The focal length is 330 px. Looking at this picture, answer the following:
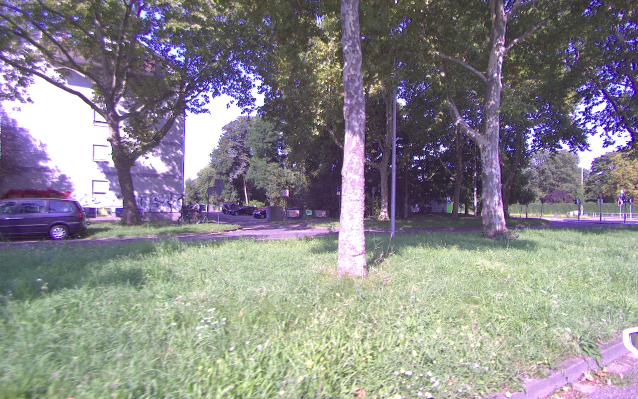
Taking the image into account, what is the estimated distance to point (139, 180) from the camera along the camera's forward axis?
2757 centimetres

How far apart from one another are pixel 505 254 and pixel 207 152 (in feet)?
226

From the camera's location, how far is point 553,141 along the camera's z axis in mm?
34048

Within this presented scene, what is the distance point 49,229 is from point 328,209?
85.2ft

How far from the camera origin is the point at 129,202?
18.5m

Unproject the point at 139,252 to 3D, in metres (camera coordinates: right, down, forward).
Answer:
(-3.49, 0.94, 6.27)

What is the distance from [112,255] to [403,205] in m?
33.5

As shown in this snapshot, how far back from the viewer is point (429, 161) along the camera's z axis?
173ft

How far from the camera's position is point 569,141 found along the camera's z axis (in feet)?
116

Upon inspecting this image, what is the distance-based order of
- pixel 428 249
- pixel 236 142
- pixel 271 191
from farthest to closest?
1. pixel 236 142
2. pixel 271 191
3. pixel 428 249

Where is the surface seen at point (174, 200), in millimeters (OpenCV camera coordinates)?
(-12960, -138, 28796)

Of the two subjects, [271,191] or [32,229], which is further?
[271,191]

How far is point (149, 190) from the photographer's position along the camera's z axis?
28.0 metres

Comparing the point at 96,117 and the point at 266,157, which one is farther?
the point at 266,157

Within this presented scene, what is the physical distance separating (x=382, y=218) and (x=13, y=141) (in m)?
27.5

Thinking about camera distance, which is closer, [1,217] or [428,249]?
[428,249]

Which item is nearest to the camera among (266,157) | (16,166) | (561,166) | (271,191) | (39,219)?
(39,219)

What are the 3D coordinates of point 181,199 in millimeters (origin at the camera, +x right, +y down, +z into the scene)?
(-12503, -218, 29232)

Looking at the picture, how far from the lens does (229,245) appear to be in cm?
735

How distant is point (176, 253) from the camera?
6458 millimetres

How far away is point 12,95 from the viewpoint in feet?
63.7

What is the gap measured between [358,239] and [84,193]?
1121 inches

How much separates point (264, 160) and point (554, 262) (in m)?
48.0
